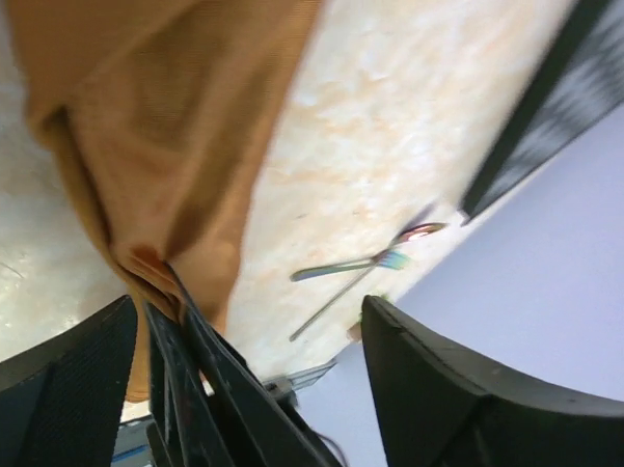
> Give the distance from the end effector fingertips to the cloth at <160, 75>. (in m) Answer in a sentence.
From the fingertips, the distance to the cloth at <160, 75> comes to 0.078 m.
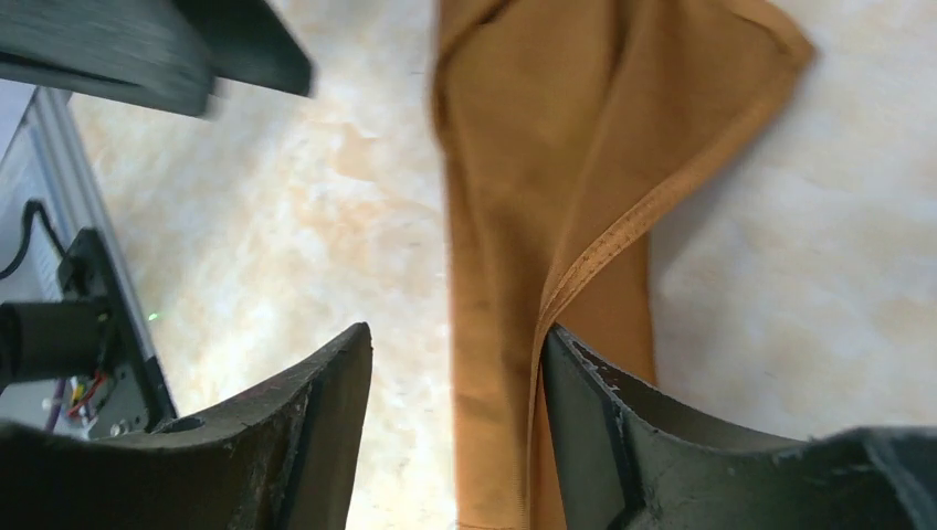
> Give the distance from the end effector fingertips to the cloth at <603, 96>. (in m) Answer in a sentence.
From the fingertips, the distance to the cloth at <603, 96> comes to 0.117 m.
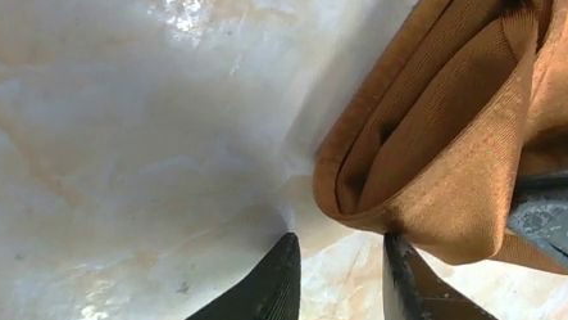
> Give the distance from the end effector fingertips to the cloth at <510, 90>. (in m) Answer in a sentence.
From the fingertips, the distance to the cloth at <510, 90> comes to 0.059 m.
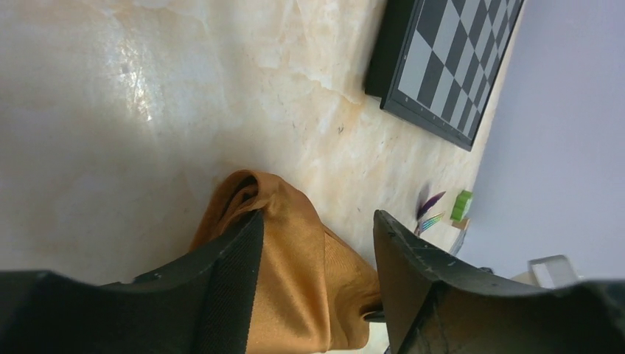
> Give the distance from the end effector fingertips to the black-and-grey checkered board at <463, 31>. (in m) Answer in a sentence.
From the fingertips, the distance to the black-and-grey checkered board at <463, 31> comes to 0.212 m.
